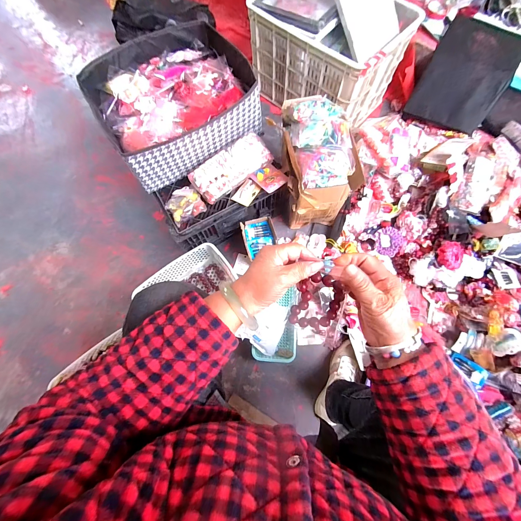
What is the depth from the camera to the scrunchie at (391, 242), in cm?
85.3
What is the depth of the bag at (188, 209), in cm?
68.9
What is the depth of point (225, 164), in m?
0.660
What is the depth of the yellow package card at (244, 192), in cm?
72.2
